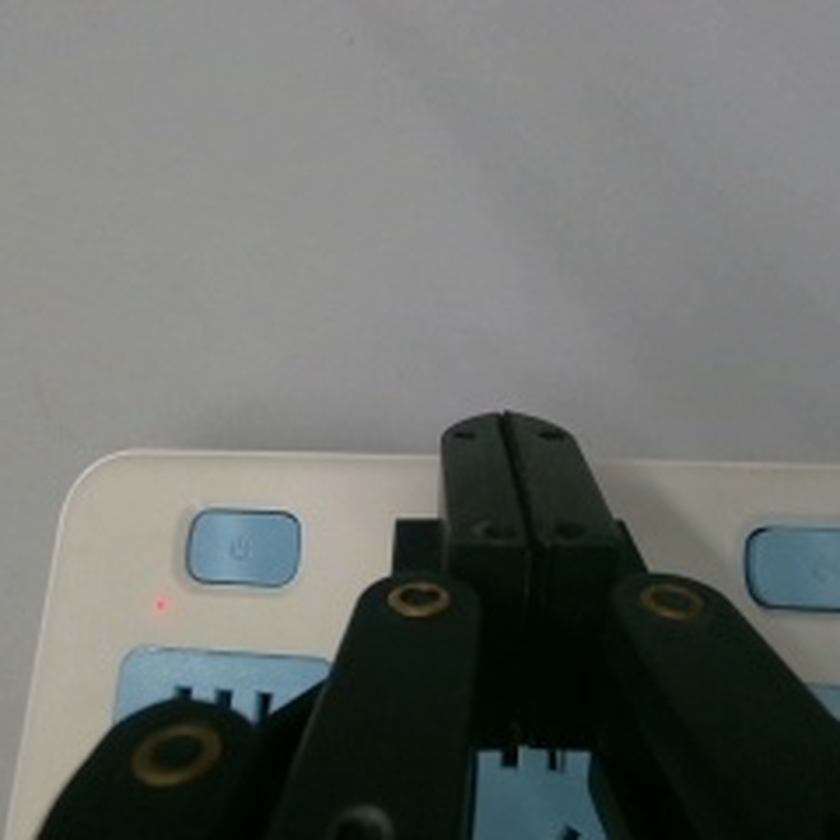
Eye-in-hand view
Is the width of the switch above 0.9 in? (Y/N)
N
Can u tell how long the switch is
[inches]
about 0.7 in
